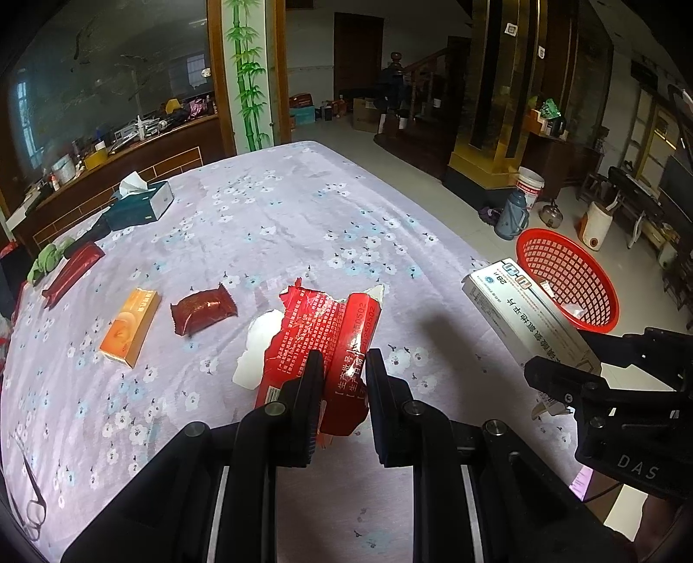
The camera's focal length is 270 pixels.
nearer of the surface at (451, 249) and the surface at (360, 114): The surface at (451, 249)
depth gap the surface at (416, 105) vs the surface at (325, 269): 235.6 cm
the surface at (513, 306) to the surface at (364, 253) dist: 22.0 cm
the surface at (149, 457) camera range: 15.7 cm
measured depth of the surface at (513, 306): 14.5 cm
